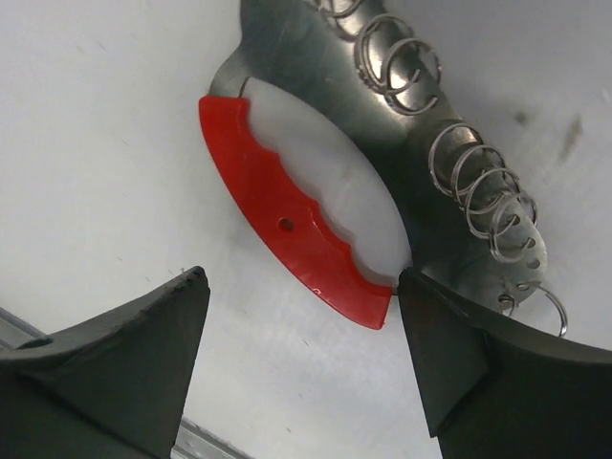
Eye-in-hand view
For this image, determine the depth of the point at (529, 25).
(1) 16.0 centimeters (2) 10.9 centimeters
2
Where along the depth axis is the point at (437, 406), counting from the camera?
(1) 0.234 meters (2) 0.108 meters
2
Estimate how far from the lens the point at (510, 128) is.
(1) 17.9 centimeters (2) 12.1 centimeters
2
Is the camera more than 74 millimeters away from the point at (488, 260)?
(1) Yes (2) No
1
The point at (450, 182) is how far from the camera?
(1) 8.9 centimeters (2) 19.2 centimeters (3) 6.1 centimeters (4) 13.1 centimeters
4
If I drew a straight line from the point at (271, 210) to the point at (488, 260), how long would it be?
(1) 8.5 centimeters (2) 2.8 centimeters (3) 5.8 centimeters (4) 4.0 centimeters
1
